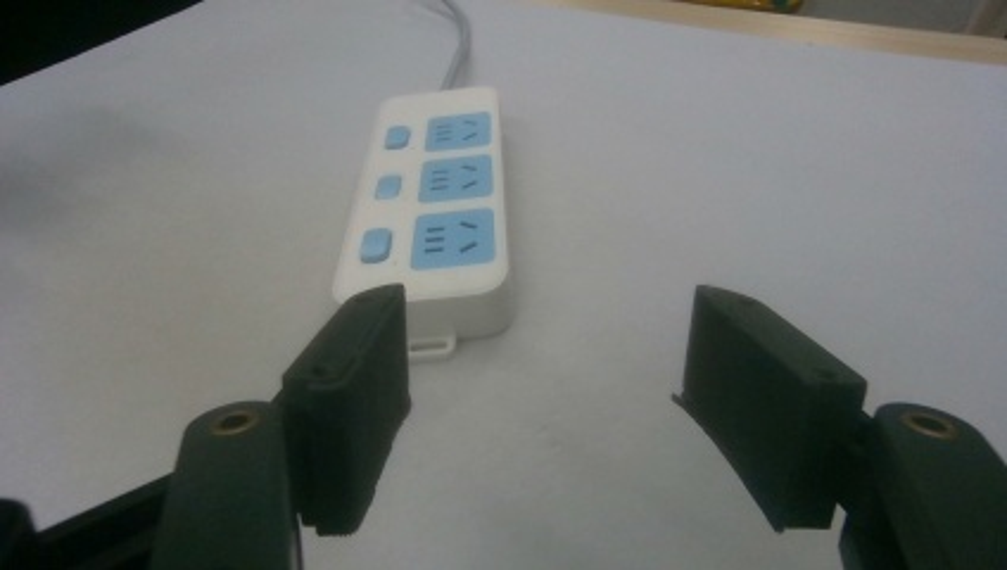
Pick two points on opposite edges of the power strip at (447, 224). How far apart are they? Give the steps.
Actual span ≈ 7.0 cm
Opposite edges: (348, 231), (504, 220)
Apparent span = √((504 - 348)² + (231 - 220)²) = 156 px
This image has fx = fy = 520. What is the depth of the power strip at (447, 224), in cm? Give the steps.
Distance = focal length · actual span / apparent span = 520 · 7.0 / 156 = 23.3 cm
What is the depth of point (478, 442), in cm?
18.7
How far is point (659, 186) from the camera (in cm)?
27.4
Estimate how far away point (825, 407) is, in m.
0.068
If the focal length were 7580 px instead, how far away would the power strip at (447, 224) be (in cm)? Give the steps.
Distance = focal length · actual span / apparent span = 7580 · 7.0 / 156 = 340.1 cm
